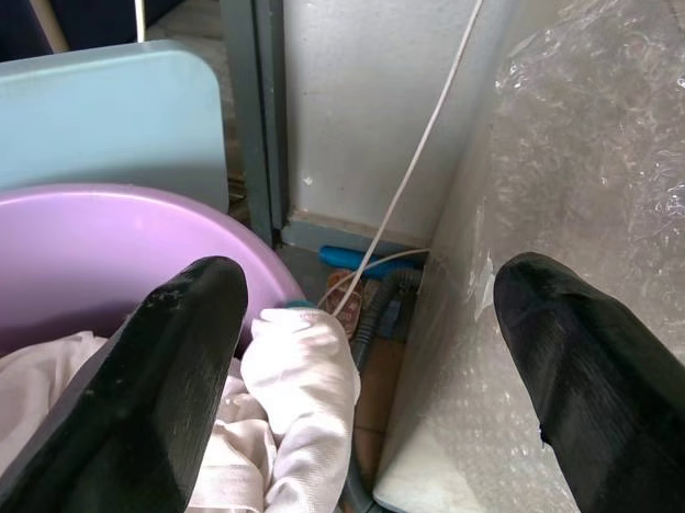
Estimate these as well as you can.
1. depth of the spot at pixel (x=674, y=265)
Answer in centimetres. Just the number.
14.6
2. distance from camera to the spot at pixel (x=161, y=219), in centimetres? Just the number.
31.1
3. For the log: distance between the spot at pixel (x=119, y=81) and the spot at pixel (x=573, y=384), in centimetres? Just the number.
36.1
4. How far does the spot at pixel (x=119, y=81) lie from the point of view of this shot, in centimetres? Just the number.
32.8
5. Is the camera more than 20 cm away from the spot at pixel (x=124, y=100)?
Yes
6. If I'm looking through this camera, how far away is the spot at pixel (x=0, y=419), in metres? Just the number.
0.274
